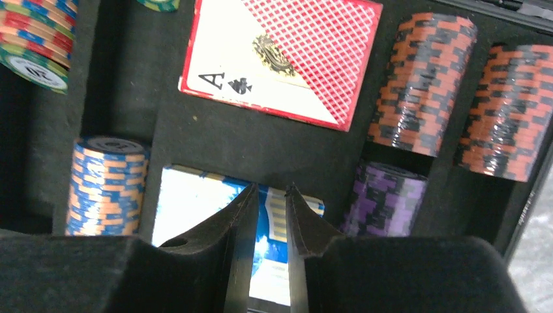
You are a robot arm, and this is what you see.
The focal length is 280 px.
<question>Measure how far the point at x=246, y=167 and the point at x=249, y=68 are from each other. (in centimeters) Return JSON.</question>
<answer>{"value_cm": 5.3}</answer>
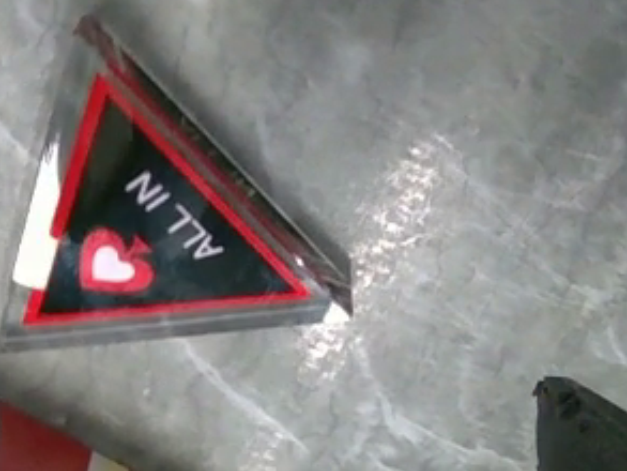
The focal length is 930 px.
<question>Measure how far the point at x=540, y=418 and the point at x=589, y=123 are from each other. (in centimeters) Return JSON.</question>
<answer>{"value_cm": 5.1}</answer>
